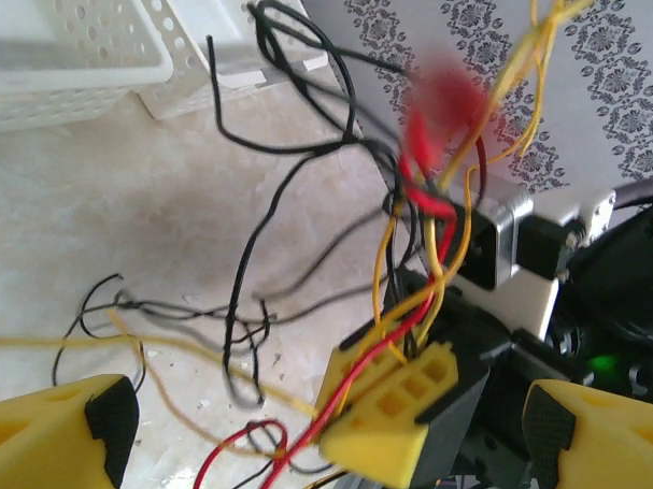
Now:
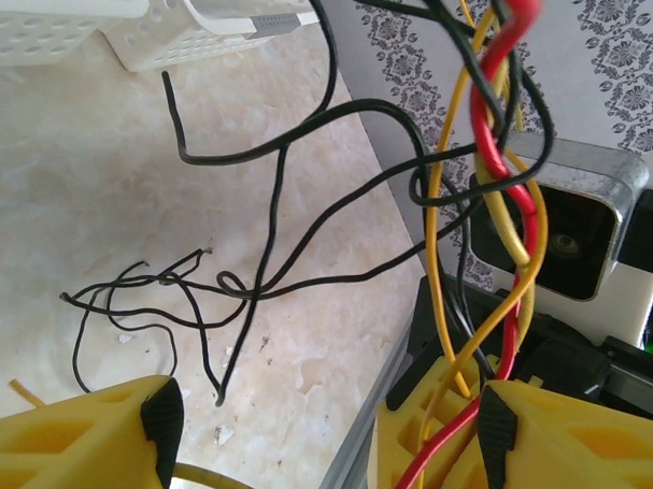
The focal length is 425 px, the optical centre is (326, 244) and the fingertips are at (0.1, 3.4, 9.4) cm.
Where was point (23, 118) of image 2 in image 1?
[69, 166]
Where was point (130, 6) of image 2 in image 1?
[158, 73]
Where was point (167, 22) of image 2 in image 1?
[188, 78]
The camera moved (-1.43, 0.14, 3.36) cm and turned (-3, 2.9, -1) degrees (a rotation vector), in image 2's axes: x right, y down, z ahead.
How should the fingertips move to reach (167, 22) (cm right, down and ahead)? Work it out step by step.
Match in image 1: (188, 78)
Lens distortion: small, but there's too little parallax to triangulate reliably
Depth ≈ 26.7 cm
Right of the camera ≈ -10.1 cm
Down from the camera ≈ -14.2 cm
From the fingertips = (right, down, depth) - fingertips = (-10.1, -14.2, 26.7) - (0.1, 3.4, 9.4) = (-10.2, -17.6, 17.3) cm
Would the fingertips close on that exact spot? no
